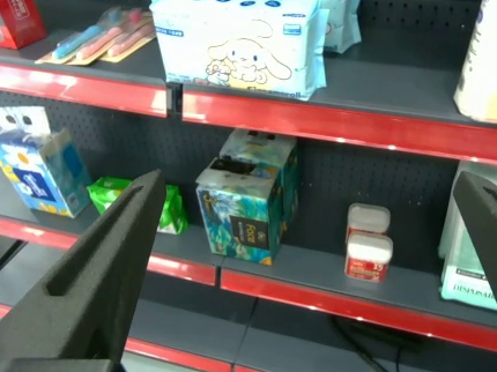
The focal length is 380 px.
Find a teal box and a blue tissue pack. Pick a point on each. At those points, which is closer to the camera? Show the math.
Teal box: at (239, 196), depth ≈ 65.5 cm
Blue tissue pack: at (242, 38), depth ≈ 43.5 cm
Comparison: 43.5 < 65.5
Closer to the camera: blue tissue pack
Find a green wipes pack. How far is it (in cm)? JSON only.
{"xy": [105, 191], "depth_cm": 77.3}
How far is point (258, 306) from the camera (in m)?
1.08
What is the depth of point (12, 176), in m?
0.80
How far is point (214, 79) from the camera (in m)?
0.48
